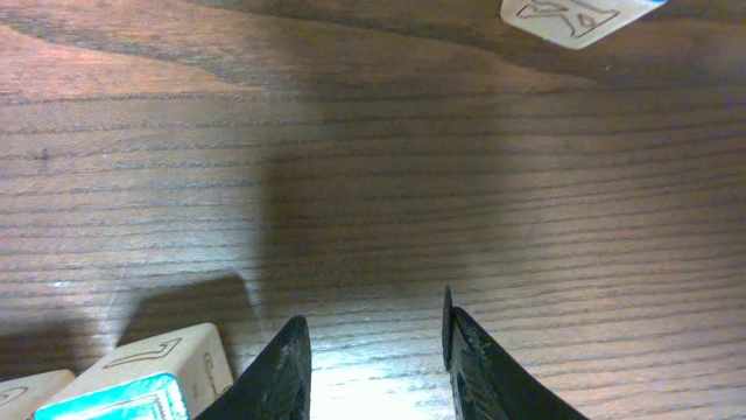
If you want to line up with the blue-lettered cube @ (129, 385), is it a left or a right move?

Left.

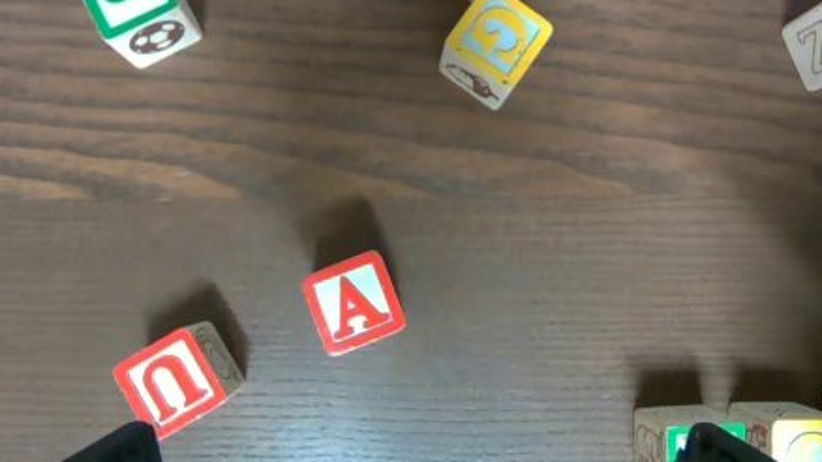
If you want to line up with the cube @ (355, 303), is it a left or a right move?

Left.

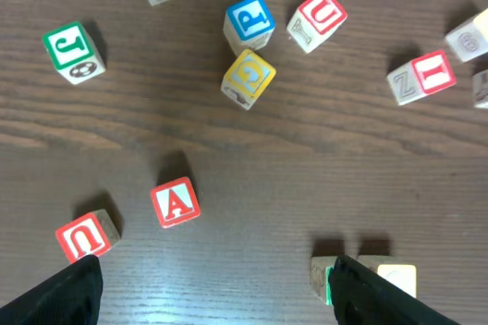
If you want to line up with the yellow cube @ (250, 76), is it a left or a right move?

Right.

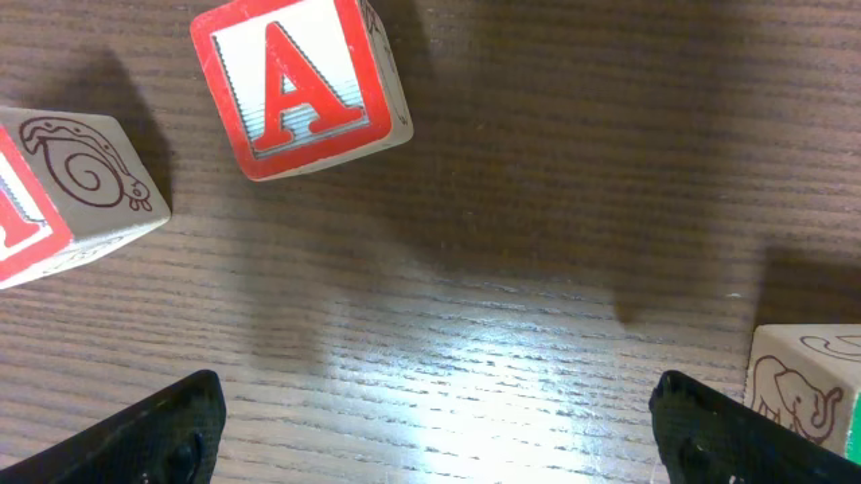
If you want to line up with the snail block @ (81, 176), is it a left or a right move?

Left.

